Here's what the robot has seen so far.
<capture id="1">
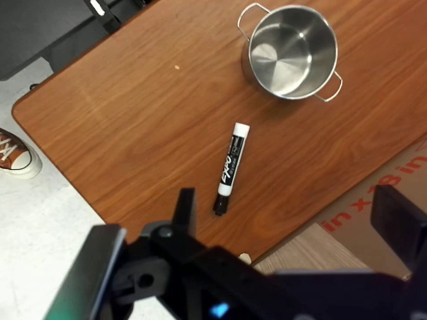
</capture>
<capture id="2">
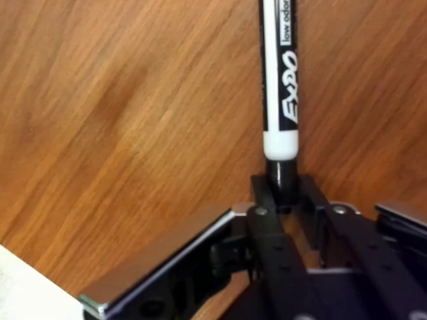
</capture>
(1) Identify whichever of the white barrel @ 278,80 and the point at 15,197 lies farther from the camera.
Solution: the point at 15,197
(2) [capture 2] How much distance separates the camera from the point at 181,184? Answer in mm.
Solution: 179 millimetres
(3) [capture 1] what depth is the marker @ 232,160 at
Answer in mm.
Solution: 401 millimetres
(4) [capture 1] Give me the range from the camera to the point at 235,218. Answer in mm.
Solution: 424 millimetres
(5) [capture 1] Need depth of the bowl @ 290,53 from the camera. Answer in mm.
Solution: 390 millimetres
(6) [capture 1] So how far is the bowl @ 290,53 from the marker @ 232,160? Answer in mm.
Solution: 147 millimetres
